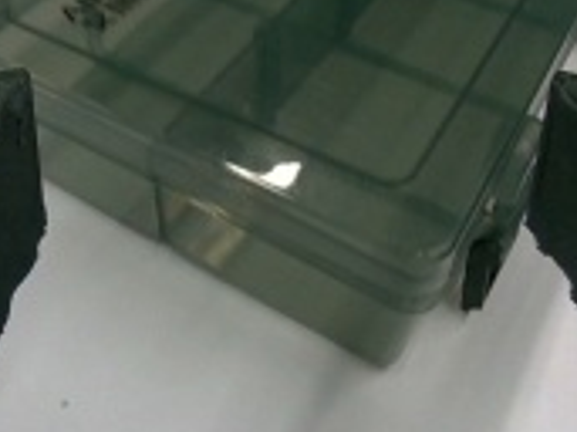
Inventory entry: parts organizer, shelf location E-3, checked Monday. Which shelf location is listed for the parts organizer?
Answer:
E-3
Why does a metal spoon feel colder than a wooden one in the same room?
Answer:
Metal conducts heat away from your hand faster than wood does.
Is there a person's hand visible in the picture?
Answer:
No, there isn't.
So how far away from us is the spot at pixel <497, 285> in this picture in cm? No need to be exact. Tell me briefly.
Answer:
It's roughly 19 centimetres from the lens.
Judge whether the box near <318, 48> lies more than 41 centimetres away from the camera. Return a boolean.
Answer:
False
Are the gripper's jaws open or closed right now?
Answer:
The gripper is open, with its jaws spread wide apart.
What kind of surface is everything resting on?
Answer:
A plain white surface.
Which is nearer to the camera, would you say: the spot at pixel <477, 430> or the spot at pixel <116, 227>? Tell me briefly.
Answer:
Pretty sure it's the spot at pixel <477, 430>.
